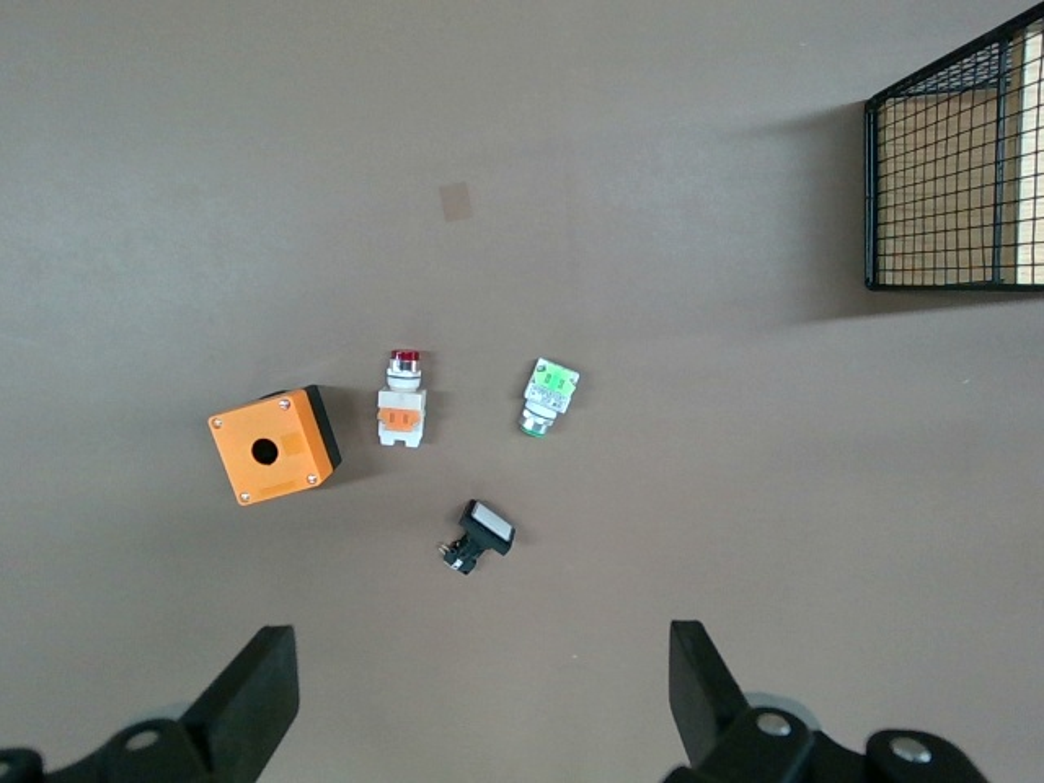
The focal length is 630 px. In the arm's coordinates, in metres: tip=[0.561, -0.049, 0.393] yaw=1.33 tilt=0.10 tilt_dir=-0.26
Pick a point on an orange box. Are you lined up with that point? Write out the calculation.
Orange box: pixel (278, 447)
Going straight down, the gripper lands at: (516, 384)
Offset right in the image: about -0.189 m
Offset up in the image: about -0.037 m
Image right, in the arm's axes = (cos(yaw), sin(yaw)) = (cos(1.33), sin(1.33)) = (0.238, 0.971)
Image up, in the arm's axes = (-sin(yaw), cos(yaw)) = (-0.971, 0.238)
Move = offset right * image right + offset up * image up = -0.189 * (0.238, 0.971) + (-0.037) * (-0.971, 0.238) = (-0.009, -0.192) m
Goal = tip + move = (0.561, -0.049) + (-0.009, -0.192) = (0.552, -0.241) m
Distance to move = sqrt((-0.009)^2 + (-0.192)^2) = 0.192 m
Lined up (within 0.02 m)? 0.192 >= 0.02, so no
